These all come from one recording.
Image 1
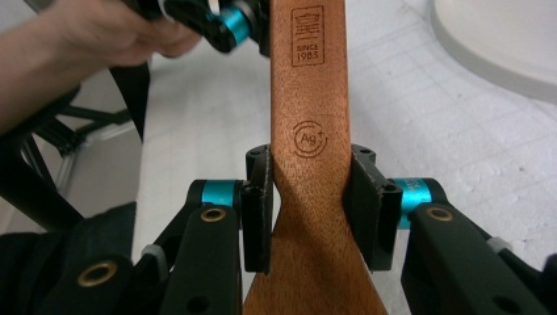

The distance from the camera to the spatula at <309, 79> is 8.8cm.
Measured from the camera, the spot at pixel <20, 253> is 28.2cm away.
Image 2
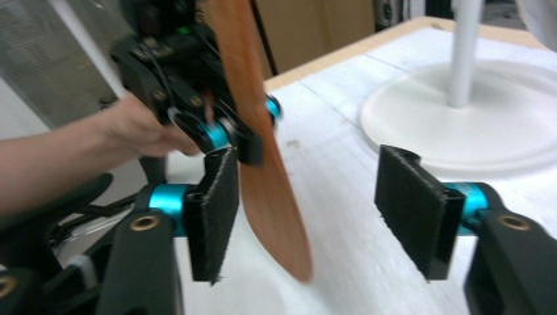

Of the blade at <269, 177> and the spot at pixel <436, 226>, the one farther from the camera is the blade at <269, 177>.
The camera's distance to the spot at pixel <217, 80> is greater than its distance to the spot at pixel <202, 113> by 3.1cm.
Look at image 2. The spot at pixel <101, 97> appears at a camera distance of 242.6cm.
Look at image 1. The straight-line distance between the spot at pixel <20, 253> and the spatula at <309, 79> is 35.0cm.
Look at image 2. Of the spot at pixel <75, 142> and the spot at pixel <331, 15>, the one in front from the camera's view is the spot at pixel <75, 142>.
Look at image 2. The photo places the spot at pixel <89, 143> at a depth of 27.5cm.
